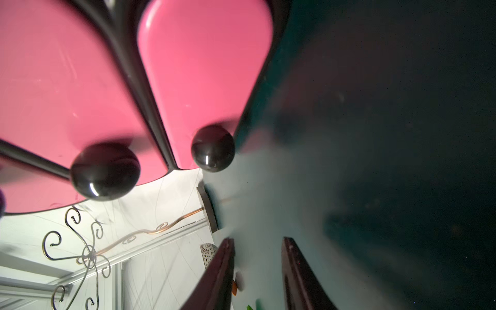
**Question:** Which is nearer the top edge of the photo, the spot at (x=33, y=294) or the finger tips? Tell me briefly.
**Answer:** The finger tips are closer to the top edge than the spot at (x=33, y=294).

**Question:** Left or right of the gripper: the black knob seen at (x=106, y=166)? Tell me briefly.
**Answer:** The black knob seen at (x=106, y=166) is positioned to the gripper's left.

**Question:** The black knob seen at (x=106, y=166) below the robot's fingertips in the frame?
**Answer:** No.

